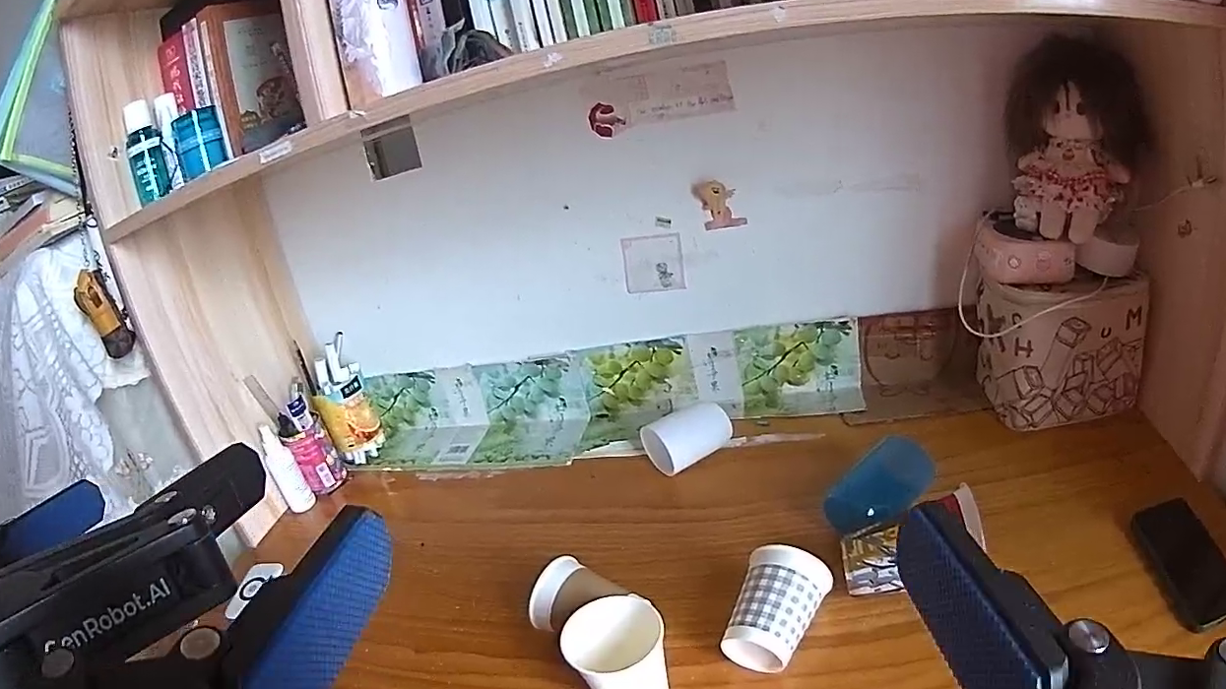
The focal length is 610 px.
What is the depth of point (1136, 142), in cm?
46.5
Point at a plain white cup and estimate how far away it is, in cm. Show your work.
Pixel: (684, 437)
Endpoints: (648, 456), (728, 416)
Size in pixels = sqrt((728 - 648)^2 + (456 - 416)^2) = 89 px
Physical size ≈ 10.1 cm
Distance = focal length * physical size / size in pixels = 610 * 10.1 / 89 = 69.2 cm
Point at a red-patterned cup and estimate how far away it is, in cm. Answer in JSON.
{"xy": [874, 556], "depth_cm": 42.7}
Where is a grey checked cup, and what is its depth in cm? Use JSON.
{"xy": [775, 608], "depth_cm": 40.4}
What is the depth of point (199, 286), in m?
0.628
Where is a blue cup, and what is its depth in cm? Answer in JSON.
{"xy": [879, 485], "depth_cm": 50.6}
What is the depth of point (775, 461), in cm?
65.4
